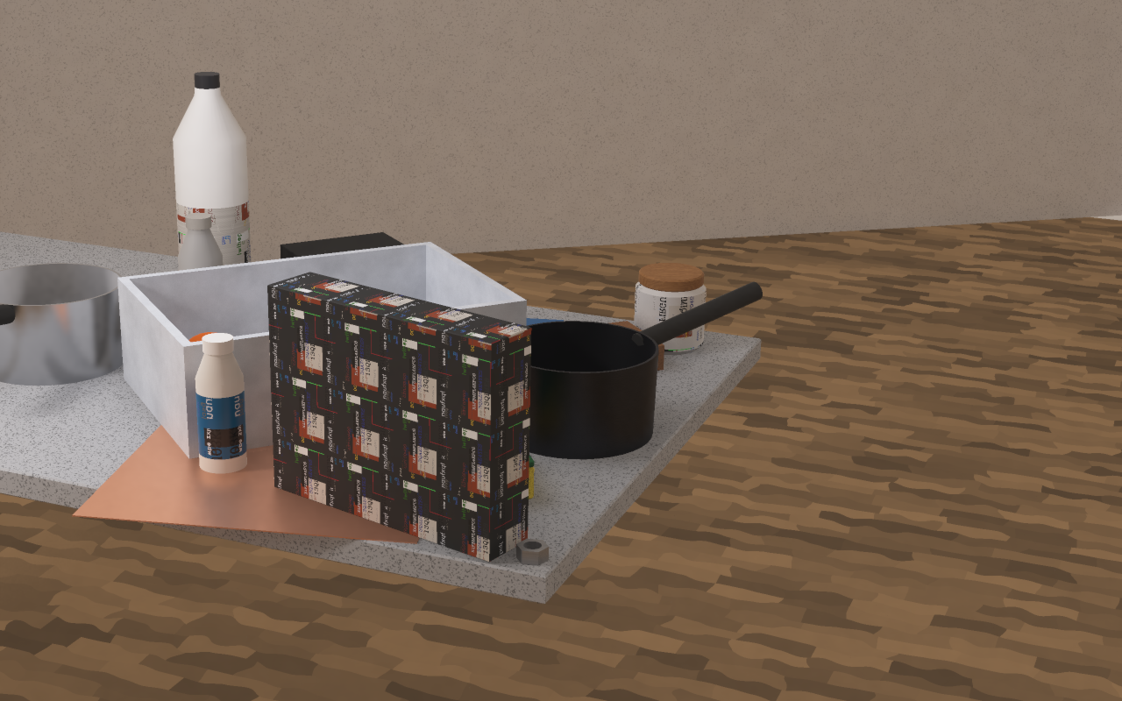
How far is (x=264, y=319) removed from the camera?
78.55 inches

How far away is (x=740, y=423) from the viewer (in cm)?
394.2

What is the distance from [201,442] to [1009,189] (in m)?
4.477

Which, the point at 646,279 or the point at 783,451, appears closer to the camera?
the point at 646,279

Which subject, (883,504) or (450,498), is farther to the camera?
(883,504)

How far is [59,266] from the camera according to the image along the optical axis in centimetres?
204.7

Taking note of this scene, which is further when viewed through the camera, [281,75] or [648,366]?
[281,75]

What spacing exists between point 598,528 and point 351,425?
254 millimetres

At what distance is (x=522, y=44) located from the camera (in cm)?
508.9

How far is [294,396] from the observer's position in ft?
5.309

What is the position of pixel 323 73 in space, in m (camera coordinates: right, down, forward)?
(-0.688, -0.802, 4.948)

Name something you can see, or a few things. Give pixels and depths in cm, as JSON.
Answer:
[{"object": "pot", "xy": [607, 398], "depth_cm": 173.7}, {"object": "jar", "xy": [669, 300], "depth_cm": 204.2}]

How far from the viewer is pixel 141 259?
240.7 cm

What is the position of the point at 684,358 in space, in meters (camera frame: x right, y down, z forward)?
(0.148, 0.010, 2.059)

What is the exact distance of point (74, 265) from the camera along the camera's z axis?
2047 mm

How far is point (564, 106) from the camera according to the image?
17.018 ft

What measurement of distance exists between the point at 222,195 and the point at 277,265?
0.487 ft

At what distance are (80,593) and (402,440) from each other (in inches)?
68.00
